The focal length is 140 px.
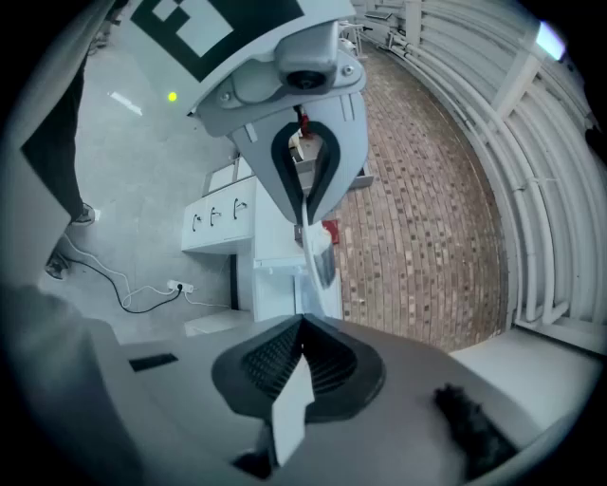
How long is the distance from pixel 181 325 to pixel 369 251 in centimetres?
139.2

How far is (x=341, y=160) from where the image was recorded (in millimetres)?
90

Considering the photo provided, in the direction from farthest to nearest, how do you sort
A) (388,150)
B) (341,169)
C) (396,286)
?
(388,150) → (396,286) → (341,169)

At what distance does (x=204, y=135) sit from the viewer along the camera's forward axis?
3.264 ft

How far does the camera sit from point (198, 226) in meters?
0.765

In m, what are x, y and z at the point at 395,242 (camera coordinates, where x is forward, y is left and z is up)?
(0.901, -0.635, -0.004)

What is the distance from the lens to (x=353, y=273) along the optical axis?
964 mm

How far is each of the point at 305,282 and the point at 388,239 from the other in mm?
640

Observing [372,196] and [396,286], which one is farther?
[372,196]

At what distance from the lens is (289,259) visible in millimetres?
440

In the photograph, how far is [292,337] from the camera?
9.2cm

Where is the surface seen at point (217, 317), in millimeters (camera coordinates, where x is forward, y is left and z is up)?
(907, 646, -567)

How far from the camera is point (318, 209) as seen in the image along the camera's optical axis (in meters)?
0.127

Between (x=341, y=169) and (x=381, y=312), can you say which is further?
(x=381, y=312)

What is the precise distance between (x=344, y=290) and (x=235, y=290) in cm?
92.7

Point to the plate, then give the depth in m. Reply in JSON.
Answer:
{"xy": [317, 252], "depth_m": 0.152}

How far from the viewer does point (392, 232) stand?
0.915 metres

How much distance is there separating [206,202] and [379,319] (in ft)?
4.531
